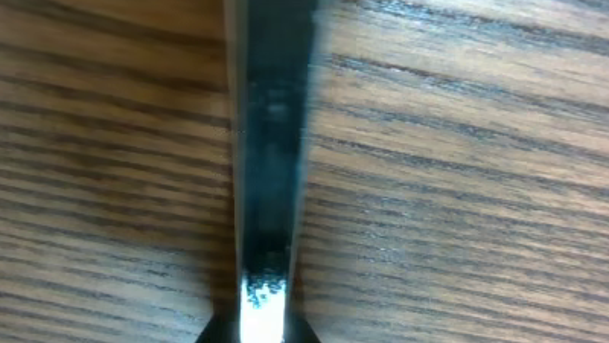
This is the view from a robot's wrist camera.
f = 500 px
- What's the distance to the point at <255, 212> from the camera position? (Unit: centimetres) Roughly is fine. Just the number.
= 8
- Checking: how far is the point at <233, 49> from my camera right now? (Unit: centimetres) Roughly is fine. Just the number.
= 7
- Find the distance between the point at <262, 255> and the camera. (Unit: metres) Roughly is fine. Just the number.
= 0.09
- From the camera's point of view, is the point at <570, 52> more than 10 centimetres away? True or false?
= False
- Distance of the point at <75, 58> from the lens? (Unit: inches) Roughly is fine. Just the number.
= 3
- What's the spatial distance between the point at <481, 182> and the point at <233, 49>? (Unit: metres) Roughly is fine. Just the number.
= 0.04
